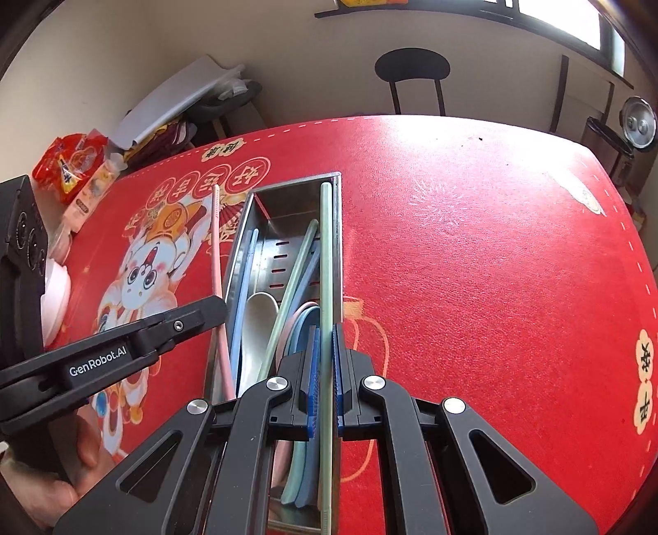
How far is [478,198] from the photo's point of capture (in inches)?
8.77

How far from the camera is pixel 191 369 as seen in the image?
0.20 m

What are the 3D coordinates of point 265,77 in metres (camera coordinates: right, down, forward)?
(-0.261, -0.878, 0.864)

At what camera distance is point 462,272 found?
0.623ft

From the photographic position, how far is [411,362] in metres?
0.17

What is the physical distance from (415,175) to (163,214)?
38.6 centimetres

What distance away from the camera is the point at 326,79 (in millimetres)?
842

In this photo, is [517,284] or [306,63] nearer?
[517,284]

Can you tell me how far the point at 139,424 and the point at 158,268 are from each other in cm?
20.0

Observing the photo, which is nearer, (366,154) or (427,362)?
(427,362)

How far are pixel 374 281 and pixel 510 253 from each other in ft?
0.43

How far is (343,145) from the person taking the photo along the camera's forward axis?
0.32 m

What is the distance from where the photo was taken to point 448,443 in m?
0.05

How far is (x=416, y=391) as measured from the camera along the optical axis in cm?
15.6

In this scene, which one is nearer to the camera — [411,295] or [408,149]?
[411,295]

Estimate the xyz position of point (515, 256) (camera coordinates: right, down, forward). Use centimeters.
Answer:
(17.3, -1.7, 18.3)

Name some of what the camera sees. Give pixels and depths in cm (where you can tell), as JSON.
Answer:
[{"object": "green chopstick", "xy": [326, 255], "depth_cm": 15.2}, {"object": "pink chopstick", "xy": [217, 247]}, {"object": "white bowl", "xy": [55, 296]}, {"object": "black stool", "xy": [411, 68], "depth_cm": 55.1}, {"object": "steel pot", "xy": [637, 123]}, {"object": "white spoon", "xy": [259, 317], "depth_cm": 19.3}]
